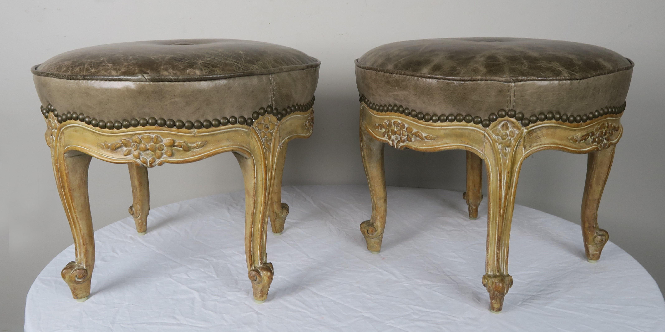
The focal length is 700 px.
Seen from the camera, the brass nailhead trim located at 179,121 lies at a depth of 111.7 centimeters.
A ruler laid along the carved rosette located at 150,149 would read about 16.3 centimeters.
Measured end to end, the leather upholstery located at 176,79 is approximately 45.4 centimeters.
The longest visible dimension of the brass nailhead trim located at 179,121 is 43.1 centimeters.
